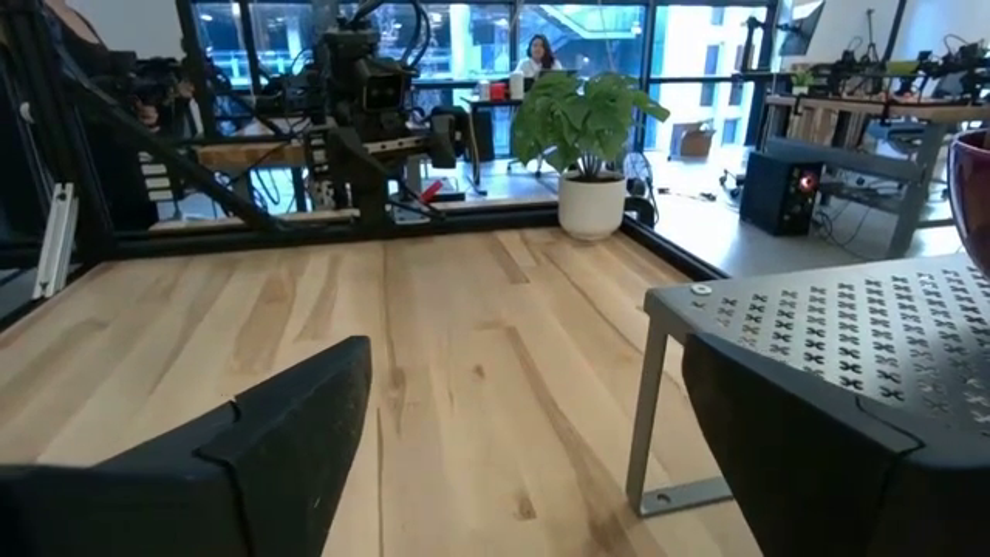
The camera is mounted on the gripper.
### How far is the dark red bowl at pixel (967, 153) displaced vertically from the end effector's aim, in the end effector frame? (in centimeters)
up 3 cm

